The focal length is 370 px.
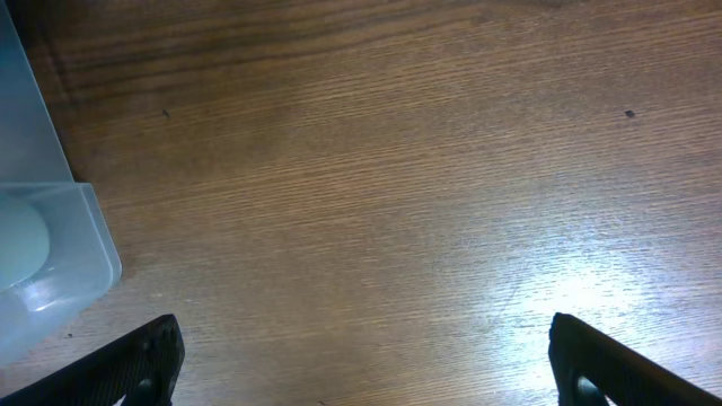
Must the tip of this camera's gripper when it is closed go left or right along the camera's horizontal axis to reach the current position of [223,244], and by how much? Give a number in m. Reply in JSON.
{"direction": "left", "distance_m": 0.088}

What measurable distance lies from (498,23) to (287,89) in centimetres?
13.2

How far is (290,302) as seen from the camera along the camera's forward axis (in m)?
0.245

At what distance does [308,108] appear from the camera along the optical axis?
0.743ft

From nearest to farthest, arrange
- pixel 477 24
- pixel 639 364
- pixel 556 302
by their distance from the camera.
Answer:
pixel 639 364
pixel 477 24
pixel 556 302

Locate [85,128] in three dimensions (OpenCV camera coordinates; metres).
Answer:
(-0.176, -0.048, 0.234)

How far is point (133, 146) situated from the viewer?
0.234 meters

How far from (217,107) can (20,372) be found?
241 millimetres

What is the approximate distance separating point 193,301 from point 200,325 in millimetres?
17

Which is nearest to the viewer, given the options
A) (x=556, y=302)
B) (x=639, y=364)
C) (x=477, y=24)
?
(x=639, y=364)

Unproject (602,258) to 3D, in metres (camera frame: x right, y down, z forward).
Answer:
(0.157, 0.036, 0.232)

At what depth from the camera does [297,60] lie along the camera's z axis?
223 millimetres

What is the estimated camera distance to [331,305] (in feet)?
0.801

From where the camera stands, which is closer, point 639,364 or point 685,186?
point 639,364

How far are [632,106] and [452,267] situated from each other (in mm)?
145

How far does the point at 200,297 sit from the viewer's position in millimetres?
247

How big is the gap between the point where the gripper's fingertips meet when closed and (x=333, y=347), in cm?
16.8

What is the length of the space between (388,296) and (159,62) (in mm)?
207

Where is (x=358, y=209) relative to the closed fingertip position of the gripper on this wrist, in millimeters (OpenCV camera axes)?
(0, -30, 139)

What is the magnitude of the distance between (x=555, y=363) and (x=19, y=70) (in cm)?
32.2

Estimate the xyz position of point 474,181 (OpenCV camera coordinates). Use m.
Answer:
(0.073, -0.013, 0.229)

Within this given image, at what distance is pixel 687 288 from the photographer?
232 mm

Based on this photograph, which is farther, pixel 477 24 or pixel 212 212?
pixel 212 212

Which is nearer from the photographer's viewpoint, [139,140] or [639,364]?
[639,364]

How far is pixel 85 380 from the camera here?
64mm

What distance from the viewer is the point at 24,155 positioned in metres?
0.238

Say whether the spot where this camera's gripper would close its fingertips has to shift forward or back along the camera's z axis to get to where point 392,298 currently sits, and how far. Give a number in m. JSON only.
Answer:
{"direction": "forward", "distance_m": 0.147}
